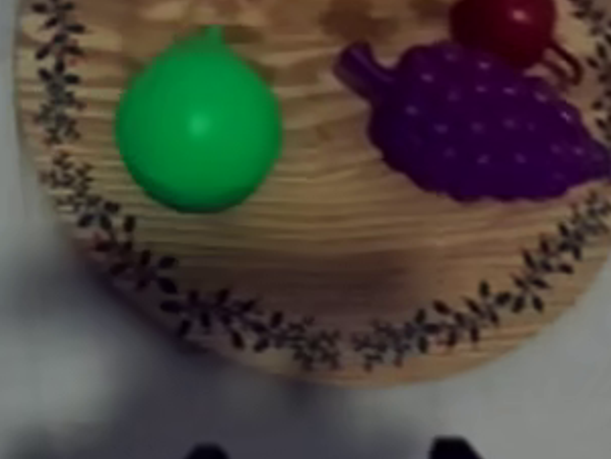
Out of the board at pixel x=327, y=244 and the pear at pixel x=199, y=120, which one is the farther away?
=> Between the board at pixel x=327, y=244 and the pear at pixel x=199, y=120, the more distant from the lens is the board.
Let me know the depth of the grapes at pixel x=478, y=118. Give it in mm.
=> Seen from the camera, the grapes at pixel x=478, y=118 lies at a depth of 310 millimetres.
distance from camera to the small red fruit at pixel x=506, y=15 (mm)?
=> In this image, the depth of the small red fruit at pixel x=506, y=15 is roughly 330 millimetres.
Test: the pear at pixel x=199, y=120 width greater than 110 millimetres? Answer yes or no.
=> no
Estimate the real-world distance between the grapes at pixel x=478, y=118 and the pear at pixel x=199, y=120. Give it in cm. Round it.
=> Measured point to point, the grapes at pixel x=478, y=118 and the pear at pixel x=199, y=120 are 11 centimetres apart.
